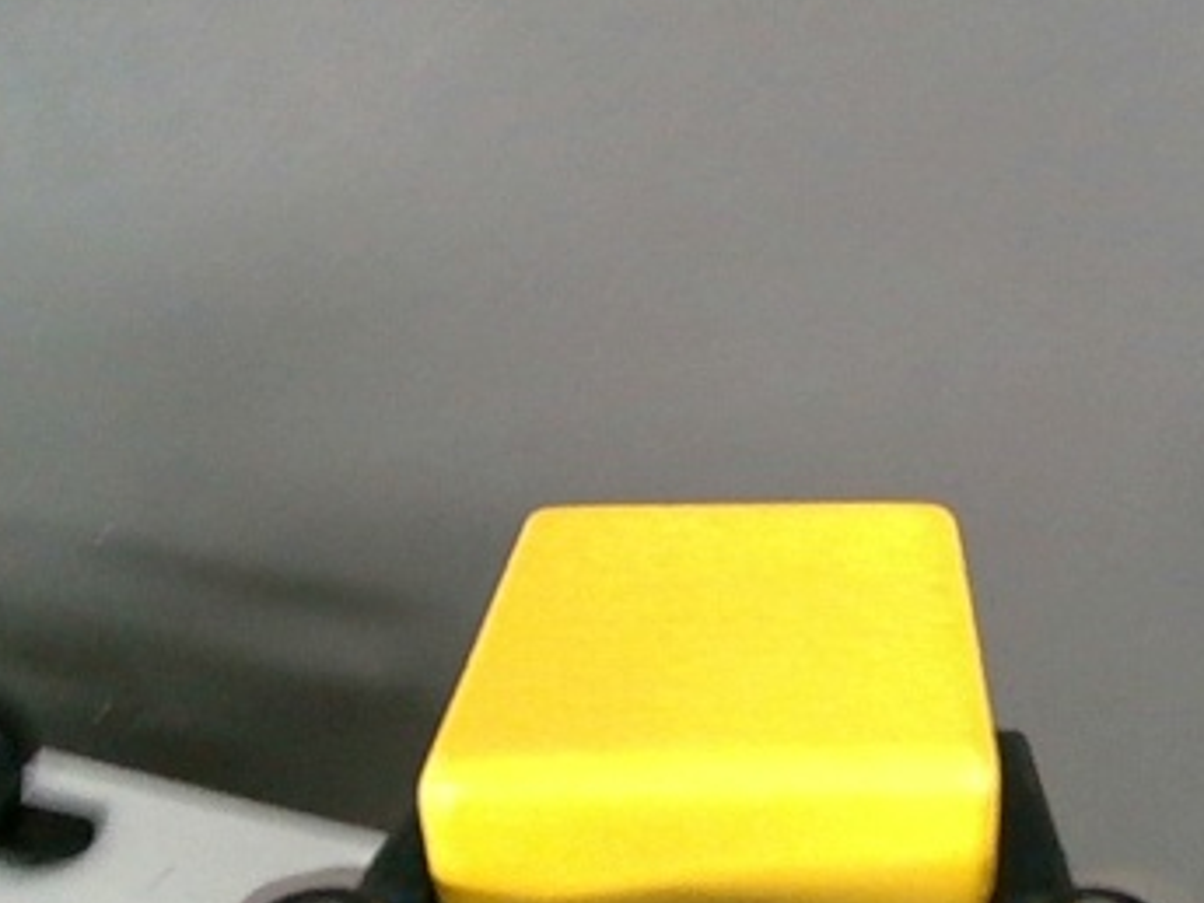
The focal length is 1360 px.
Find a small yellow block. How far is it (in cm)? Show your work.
Pixel: (708, 789)
Edge pixels: (428, 838), (992, 838)
Span in pixels = 992 - 428 = 564 px
Actual span ≈ 4.7 cm
Distance from the camera = focal length × actual span / span in pixels = 1360 × 4.7 / 564 = 11.3 cm
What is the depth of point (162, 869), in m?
0.32
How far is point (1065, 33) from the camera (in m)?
0.42
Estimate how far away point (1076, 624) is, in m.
0.45
